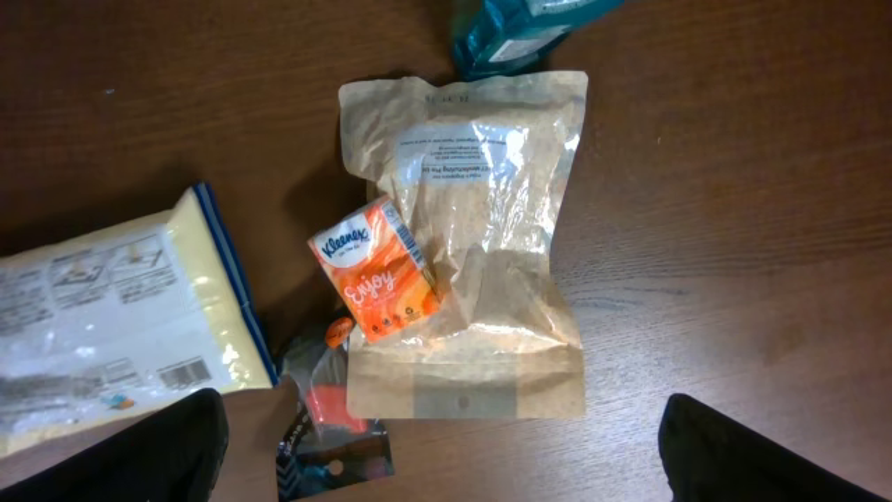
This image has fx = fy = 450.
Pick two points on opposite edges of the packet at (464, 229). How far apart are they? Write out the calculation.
Real span ≈ 21.2 cm
Edge pixels: (462, 84), (468, 416)
Span in pixels = √((468 - 462)² + (416 - 84)²) = 332 px
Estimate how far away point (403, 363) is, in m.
0.296
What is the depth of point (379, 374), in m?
0.293
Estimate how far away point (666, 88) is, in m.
0.303
